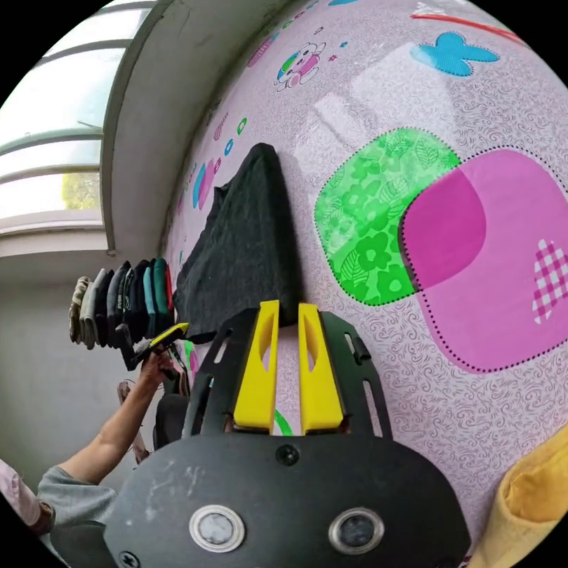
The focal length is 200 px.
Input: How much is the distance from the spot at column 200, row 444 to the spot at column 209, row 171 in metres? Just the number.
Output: 0.773
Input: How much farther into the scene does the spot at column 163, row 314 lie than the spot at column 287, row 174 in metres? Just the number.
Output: 0.764
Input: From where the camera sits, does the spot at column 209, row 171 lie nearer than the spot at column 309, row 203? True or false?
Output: false
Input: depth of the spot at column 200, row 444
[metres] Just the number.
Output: 0.042
